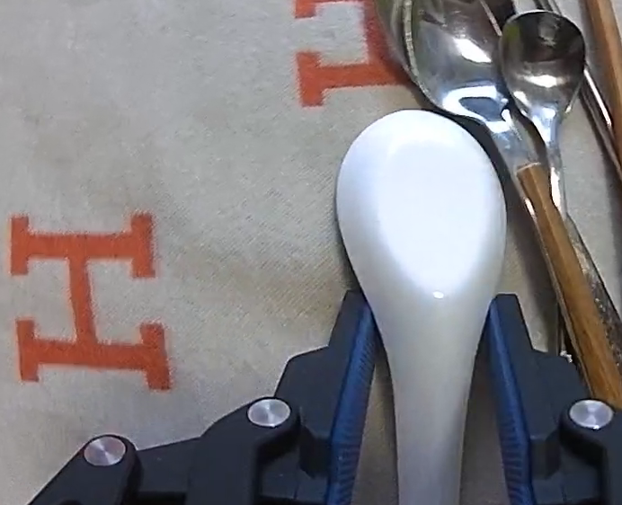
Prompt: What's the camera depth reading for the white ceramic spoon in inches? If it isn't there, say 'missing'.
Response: 4.5 inches

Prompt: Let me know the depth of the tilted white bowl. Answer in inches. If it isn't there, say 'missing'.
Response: missing

